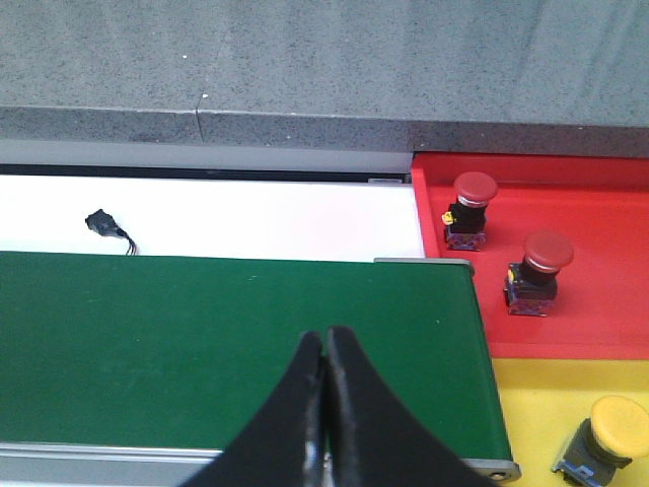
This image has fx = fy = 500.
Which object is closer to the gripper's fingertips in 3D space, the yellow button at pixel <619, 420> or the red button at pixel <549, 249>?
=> yellow button
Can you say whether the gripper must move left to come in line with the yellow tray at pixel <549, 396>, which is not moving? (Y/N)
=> N.
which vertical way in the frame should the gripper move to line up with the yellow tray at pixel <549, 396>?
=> down
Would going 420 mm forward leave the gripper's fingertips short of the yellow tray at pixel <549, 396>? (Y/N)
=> N.
